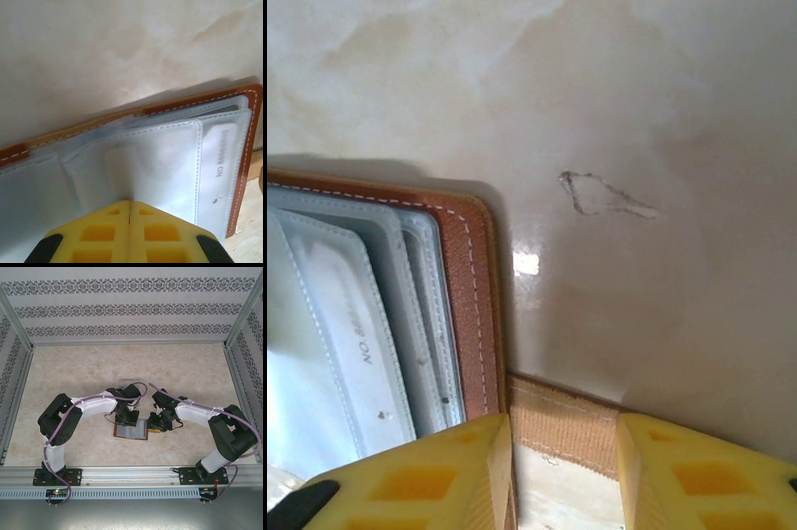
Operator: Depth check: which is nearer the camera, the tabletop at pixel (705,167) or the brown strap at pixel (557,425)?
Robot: For the tabletop at pixel (705,167) versus the brown strap at pixel (557,425), closer to the camera is the tabletop.
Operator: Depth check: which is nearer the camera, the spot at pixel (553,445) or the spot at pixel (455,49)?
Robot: For the spot at pixel (553,445) versus the spot at pixel (455,49), closer to the camera is the spot at pixel (455,49).
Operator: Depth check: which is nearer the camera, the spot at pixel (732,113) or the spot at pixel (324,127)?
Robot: For the spot at pixel (732,113) versus the spot at pixel (324,127), closer to the camera is the spot at pixel (732,113).
